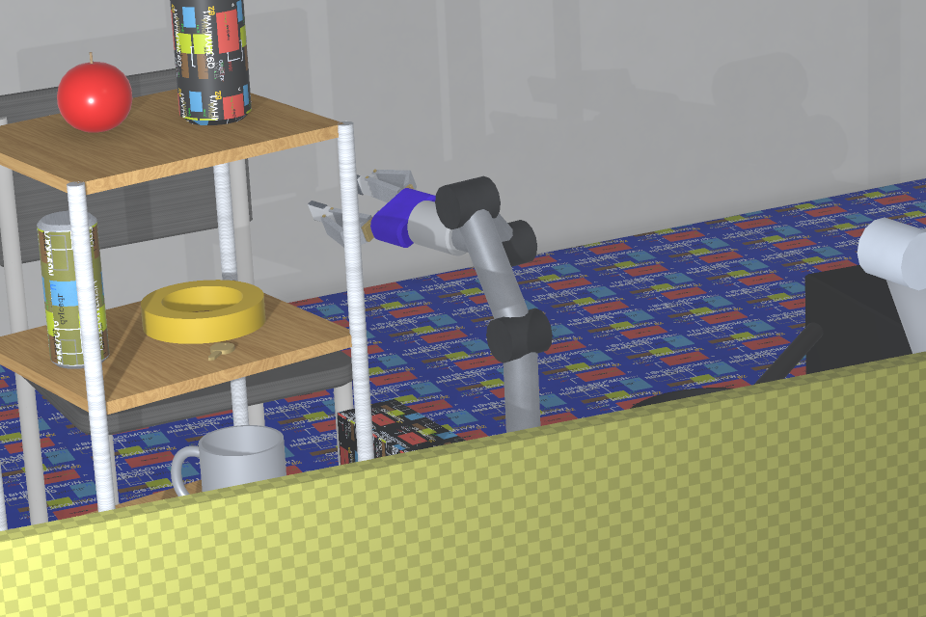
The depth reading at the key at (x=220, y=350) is 2.51 meters.
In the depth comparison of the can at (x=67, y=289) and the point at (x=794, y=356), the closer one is the can at (x=67, y=289).
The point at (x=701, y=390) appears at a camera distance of 3.20 meters.
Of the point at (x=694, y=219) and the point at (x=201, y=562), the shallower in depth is the point at (x=201, y=562).
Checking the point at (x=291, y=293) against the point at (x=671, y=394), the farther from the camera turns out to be the point at (x=291, y=293).
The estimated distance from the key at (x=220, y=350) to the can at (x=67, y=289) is 0.15 meters.
